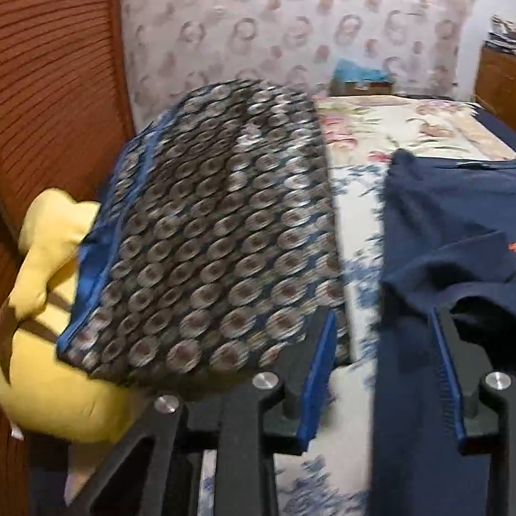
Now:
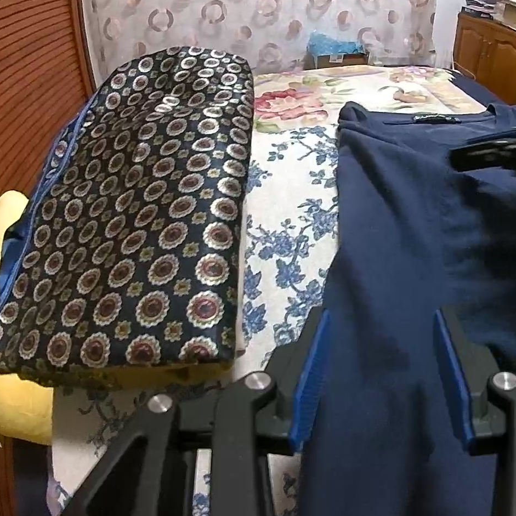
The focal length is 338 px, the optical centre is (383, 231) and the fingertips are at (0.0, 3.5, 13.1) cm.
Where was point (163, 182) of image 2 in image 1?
[267, 213]
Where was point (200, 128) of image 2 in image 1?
[292, 165]
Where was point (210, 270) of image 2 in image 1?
[331, 294]
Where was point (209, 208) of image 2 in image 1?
[318, 240]
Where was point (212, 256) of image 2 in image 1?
[331, 282]
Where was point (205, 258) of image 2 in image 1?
[325, 283]
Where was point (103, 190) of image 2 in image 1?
[199, 210]
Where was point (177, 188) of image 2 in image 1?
[282, 220]
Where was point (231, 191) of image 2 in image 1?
[333, 226]
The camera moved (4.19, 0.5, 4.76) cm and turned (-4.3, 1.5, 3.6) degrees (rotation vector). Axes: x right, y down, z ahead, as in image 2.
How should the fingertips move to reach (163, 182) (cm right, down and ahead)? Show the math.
Same point in image 1: (267, 213)
Lens distortion: too large to triangulate
Depth by eye: about 15.9 cm
Right of the camera: about -12.4 cm
Down from the camera: about -2.7 cm
From the fingertips = (right, down, depth) - fingertips = (-12.4, -2.7, 15.9) - (0.0, 3.5, 13.1) = (-12.4, -6.2, 2.8) cm
Is that point where the fingertips would close? no
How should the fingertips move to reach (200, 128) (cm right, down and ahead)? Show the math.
Same point in image 1: (292, 165)
Lens distortion: too large to triangulate
Depth by eye: about 19.1 cm
Right of the camera: about -12.0 cm
Down from the camera: about -6.7 cm
From the fingertips = (right, down, depth) - fingertips = (-12.0, -6.7, 19.1) - (0.0, 3.5, 13.1) = (-12.0, -10.2, 6.0) cm
Is that point where the fingertips would close? no
